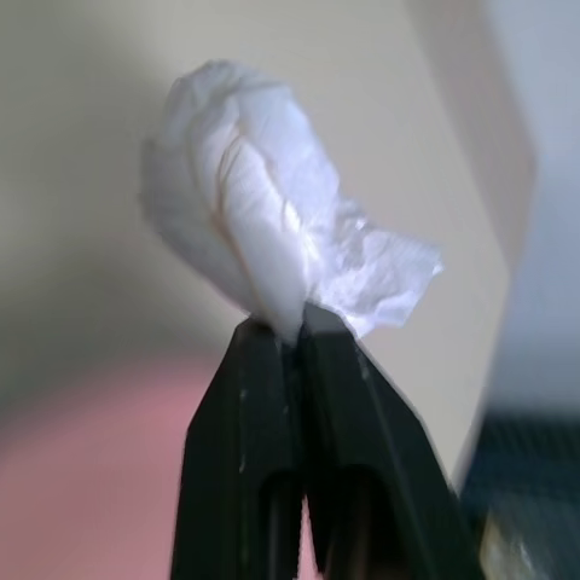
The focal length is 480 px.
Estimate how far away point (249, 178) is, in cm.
7.8
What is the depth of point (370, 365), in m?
0.072
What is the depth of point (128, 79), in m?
0.176
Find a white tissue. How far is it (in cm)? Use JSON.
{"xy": [241, 192], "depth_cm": 7.8}
